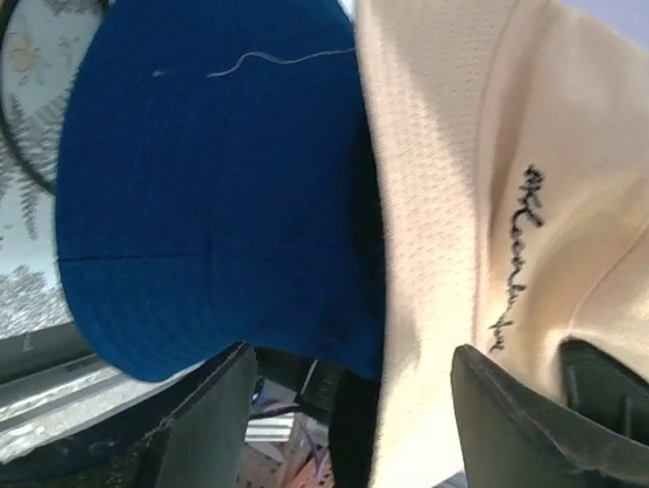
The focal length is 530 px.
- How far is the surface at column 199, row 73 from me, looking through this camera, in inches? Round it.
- around 8 inches
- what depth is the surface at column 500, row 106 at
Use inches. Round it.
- around 7 inches
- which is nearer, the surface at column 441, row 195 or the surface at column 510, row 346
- the surface at column 441, row 195
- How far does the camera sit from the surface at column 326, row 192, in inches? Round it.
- around 8 inches
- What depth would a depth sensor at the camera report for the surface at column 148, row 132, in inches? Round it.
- around 8 inches
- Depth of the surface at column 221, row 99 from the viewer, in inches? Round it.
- around 8 inches
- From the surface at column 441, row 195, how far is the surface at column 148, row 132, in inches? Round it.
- around 4 inches
